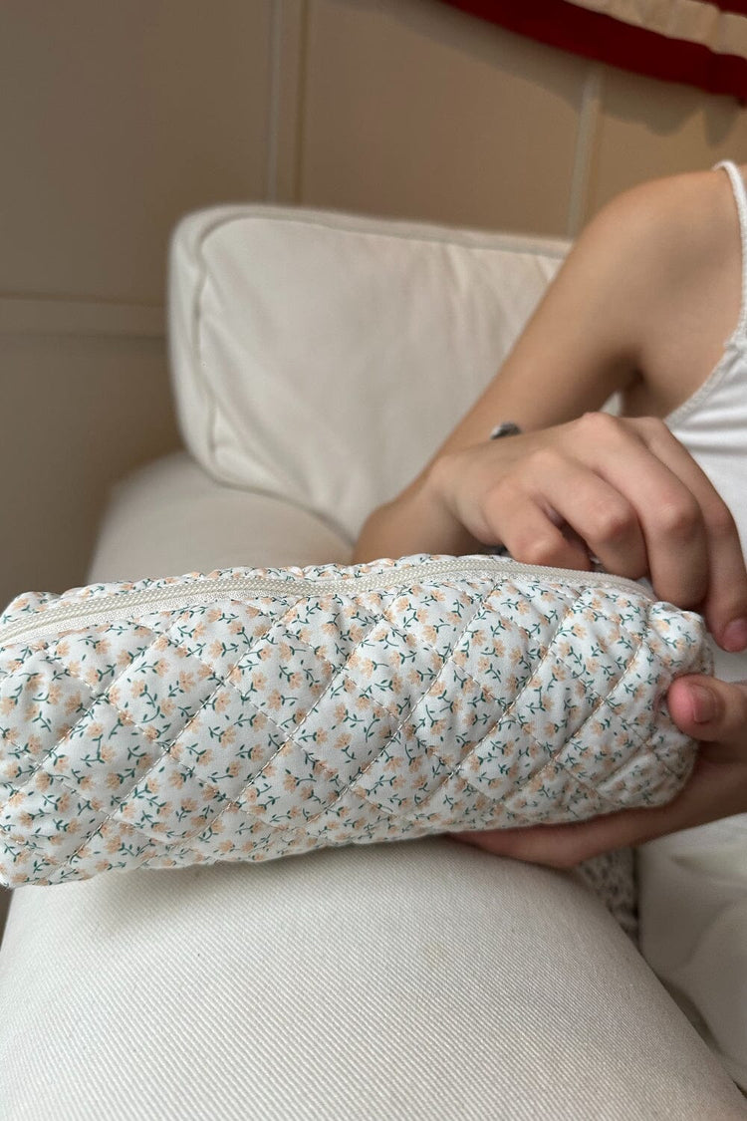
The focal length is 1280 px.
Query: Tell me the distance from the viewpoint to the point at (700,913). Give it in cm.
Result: 85.2 cm
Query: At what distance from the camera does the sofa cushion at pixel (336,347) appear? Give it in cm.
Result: 128.6 cm
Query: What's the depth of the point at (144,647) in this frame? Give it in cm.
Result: 67.9 cm
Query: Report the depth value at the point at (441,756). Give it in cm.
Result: 71.2 cm
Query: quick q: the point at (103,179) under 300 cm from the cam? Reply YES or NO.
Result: YES
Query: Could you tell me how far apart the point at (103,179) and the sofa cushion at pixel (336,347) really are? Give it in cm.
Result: 38.6 cm
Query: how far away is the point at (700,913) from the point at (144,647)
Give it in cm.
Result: 42.5 cm
